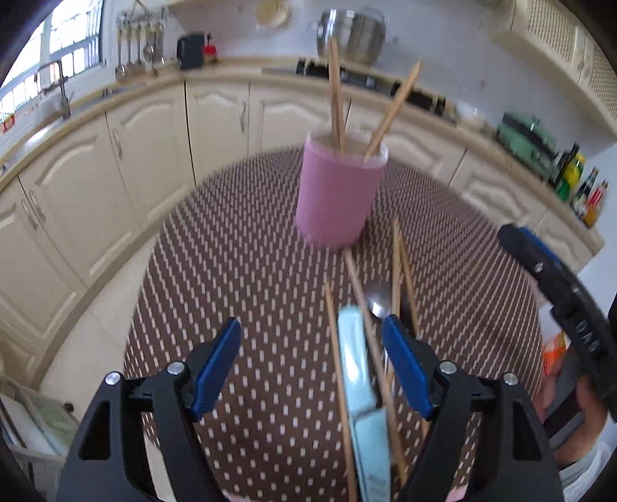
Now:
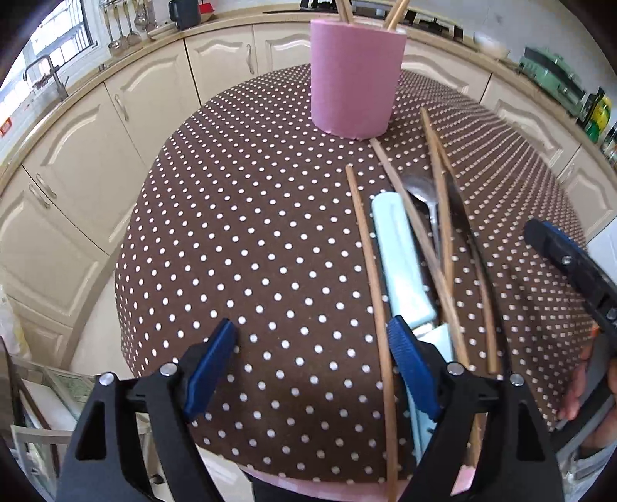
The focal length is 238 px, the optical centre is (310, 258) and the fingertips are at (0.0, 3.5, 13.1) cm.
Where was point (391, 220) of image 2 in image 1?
[352, 336]
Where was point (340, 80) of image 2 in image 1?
[324, 206]
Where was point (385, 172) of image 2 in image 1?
[352, 288]
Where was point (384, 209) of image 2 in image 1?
[346, 326]
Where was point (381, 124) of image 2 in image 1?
[355, 233]
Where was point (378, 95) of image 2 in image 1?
[353, 216]
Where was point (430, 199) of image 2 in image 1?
[385, 313]
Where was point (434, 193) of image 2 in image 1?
[389, 307]
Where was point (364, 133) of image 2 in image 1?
[339, 242]
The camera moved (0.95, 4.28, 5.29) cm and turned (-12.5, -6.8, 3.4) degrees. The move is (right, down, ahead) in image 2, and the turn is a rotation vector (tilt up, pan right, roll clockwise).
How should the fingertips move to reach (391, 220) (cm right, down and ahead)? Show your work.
In image 1: (352, 336)
Lens distortion: too large to triangulate
Depth by eye ≈ 14.0 cm
Right of the camera ≈ 5.1 cm
Down from the camera ≈ -2.3 cm
From the fingertips = (right, down, depth) - fingertips = (5.1, -2.3, 14.0) - (0.0, 3.5, 13.1) = (5.1, -5.8, 0.9) cm
Is that point where the fingertips would close? no
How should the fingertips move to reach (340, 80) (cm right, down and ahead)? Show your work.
In image 1: (324, 206)
Lens distortion: too large to triangulate
Depth by eye ≈ 14.6 cm
Right of the camera ≈ 2.4 cm
Down from the camera ≈ -13.9 cm
From the fingertips = (right, down, depth) - fingertips = (2.4, -13.9, 14.6) - (0.0, 3.5, 13.1) = (2.4, -17.4, 1.5) cm
Is that point where the fingertips would close? no
